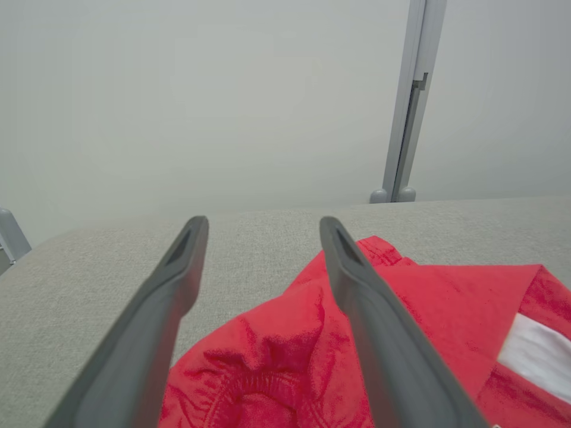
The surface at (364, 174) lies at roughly 27.2 in from the camera.
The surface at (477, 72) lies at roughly 23.0 in from the camera.
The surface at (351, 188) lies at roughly 27.9 in from the camera.
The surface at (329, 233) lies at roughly 3.7 in from the camera.
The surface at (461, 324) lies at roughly 7.7 in from the camera.
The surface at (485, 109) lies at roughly 24.6 in from the camera.
